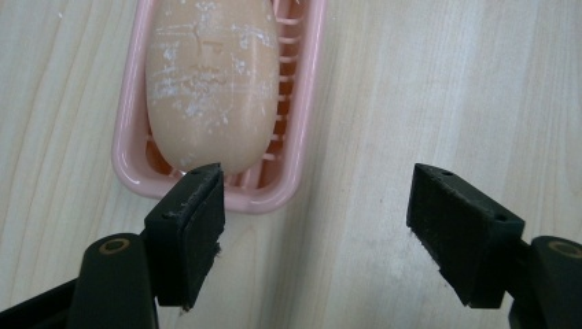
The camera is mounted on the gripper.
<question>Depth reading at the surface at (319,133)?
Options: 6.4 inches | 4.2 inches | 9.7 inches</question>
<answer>6.4 inches</answer>
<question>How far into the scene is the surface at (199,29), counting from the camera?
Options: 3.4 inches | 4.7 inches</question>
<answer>4.7 inches</answer>
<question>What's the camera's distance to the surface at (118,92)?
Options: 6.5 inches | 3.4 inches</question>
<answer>6.5 inches</answer>
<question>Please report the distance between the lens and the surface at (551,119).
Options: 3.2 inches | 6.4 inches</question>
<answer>6.4 inches</answer>
